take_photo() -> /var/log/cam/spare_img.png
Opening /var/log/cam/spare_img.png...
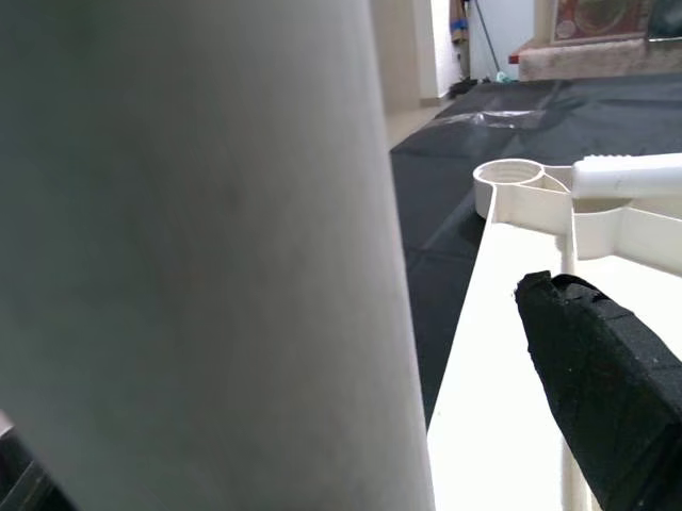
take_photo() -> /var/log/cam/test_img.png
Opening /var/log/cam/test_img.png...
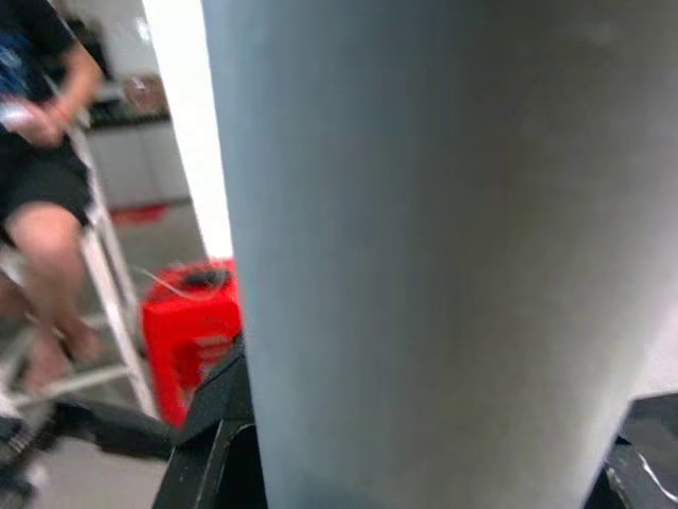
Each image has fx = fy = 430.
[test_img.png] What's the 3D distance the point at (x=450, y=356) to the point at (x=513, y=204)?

1.7 centimeters

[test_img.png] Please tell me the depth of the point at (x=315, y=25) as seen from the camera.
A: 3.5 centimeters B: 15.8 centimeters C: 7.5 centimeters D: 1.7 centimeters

A: 3.5 centimeters

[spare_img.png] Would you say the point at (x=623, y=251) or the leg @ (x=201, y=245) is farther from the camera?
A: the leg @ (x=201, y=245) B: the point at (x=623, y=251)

B: the point at (x=623, y=251)

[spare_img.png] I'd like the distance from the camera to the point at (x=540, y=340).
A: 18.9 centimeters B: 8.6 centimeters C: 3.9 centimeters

B: 8.6 centimeters

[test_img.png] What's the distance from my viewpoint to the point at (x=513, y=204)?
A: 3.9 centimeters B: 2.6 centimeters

A: 3.9 centimeters

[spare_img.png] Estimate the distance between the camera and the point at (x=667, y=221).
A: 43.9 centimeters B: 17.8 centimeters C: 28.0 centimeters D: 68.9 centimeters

C: 28.0 centimeters

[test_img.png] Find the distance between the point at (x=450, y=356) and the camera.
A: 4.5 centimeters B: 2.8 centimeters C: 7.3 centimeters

A: 4.5 centimeters

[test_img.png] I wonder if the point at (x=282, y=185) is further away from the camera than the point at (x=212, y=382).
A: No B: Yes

A: No

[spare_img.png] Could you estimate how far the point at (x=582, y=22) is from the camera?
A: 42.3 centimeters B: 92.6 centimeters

B: 92.6 centimeters

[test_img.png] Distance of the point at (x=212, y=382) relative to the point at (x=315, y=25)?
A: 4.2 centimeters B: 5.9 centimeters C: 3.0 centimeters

B: 5.9 centimeters

